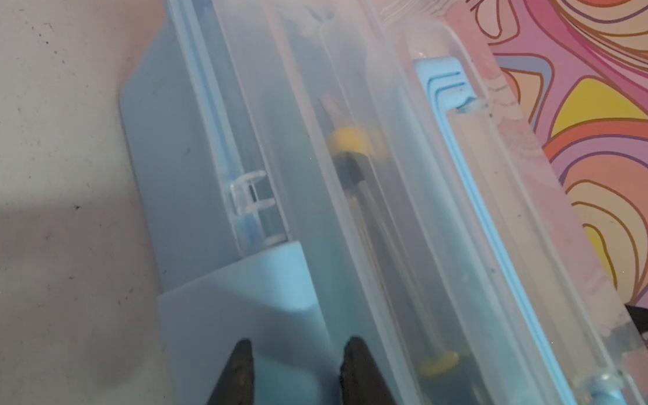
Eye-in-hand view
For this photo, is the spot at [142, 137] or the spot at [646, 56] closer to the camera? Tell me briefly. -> Looks like the spot at [142, 137].
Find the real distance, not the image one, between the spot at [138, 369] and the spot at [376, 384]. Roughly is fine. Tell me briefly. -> Around 4 inches, point to point.
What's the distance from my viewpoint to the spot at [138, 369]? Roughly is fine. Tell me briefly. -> It's roughly 6 inches from the lens.
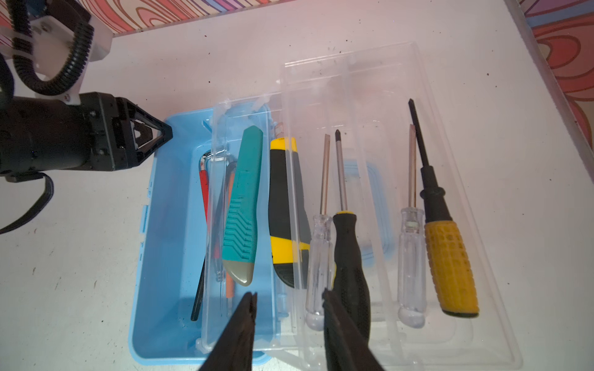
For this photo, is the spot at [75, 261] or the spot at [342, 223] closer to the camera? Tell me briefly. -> Looks like the spot at [342, 223].
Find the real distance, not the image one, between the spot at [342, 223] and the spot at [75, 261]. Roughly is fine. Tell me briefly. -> Around 16 inches, point to point.
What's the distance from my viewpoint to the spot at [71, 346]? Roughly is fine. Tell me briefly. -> It's roughly 11 inches from the lens.
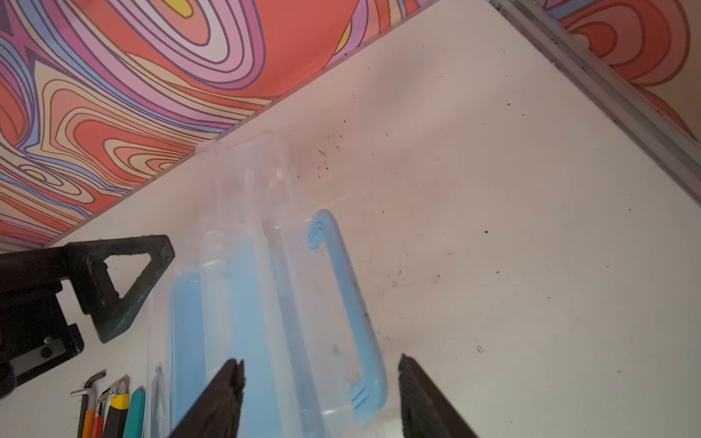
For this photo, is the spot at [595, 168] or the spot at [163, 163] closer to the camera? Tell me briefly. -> Looks like the spot at [595, 168].
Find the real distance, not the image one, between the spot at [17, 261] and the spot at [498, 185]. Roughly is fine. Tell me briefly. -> Around 16 inches, point to point.
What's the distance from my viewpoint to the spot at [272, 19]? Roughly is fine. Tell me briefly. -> It's roughly 18 inches from the lens.
